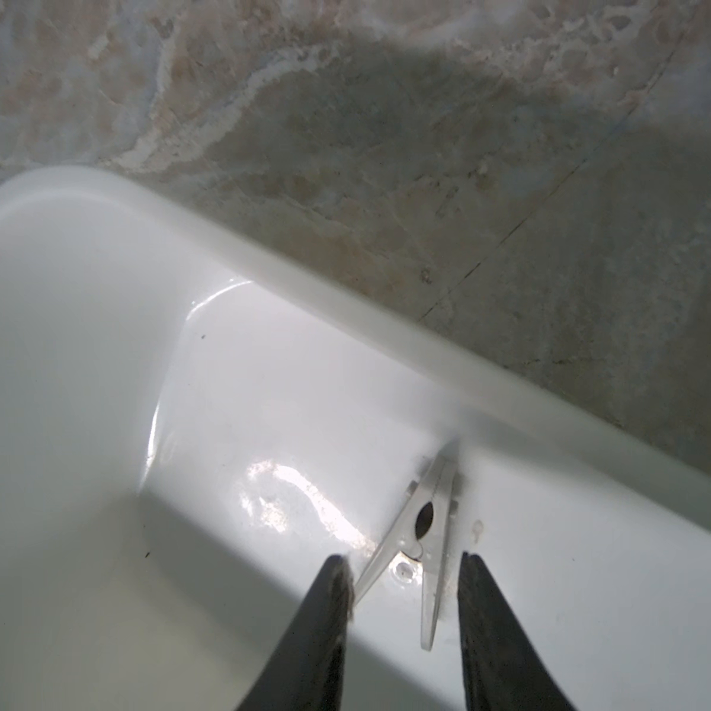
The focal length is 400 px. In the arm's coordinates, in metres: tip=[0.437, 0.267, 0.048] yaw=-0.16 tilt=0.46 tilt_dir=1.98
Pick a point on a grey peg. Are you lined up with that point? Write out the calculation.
Grey peg: pixel (422, 524)
Spot straight below the gripper: (421, 516)
Gap right in the image ≈ 0.000 m
Gap up in the image ≈ -0.003 m
Image right, in the arm's axes = (cos(yaw), sin(yaw)) = (cos(-0.16), sin(-0.16)) = (0.987, -0.159)
Image up, in the arm's axes = (-sin(yaw), cos(yaw)) = (0.159, 0.987)
Move = gap right × image right + gap up × image up = 0.000 × (0.987, -0.159) + (-0.003) × (0.159, 0.987) = (0.000, -0.003) m
Target = tip + move = (0.437, 0.267) + (0.000, -0.003) = (0.437, 0.264) m
Distance to move = √(0.000² + (-0.003)²) = 0.003 m
Lined up (within 0.02 m)? 0.003 < 0.02, so yes
